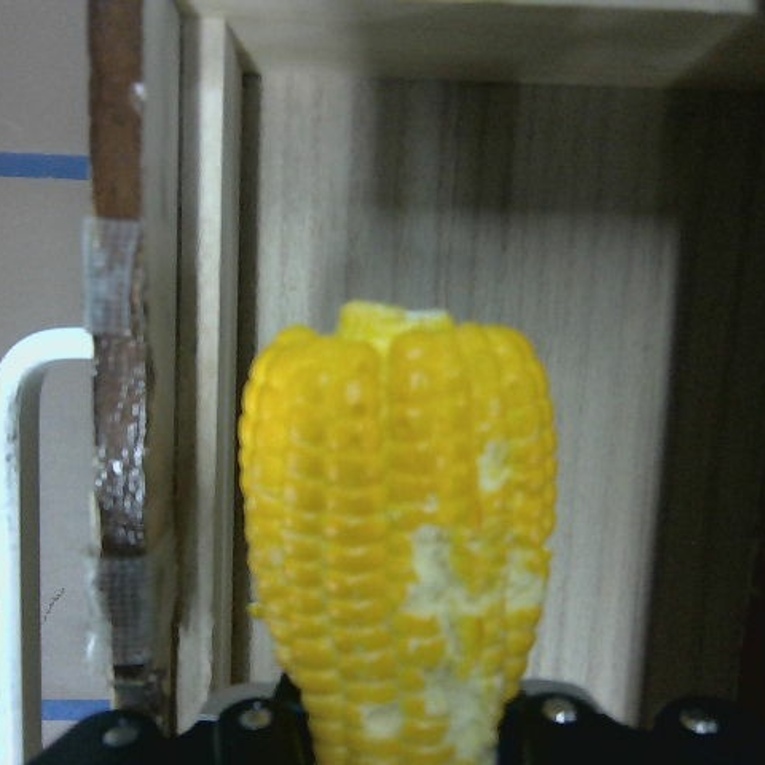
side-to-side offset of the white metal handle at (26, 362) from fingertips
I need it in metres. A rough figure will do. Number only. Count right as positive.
-0.08
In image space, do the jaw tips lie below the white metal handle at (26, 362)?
yes
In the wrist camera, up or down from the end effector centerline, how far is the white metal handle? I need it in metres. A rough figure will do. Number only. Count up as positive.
0.06
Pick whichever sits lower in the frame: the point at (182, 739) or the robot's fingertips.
the point at (182, 739)
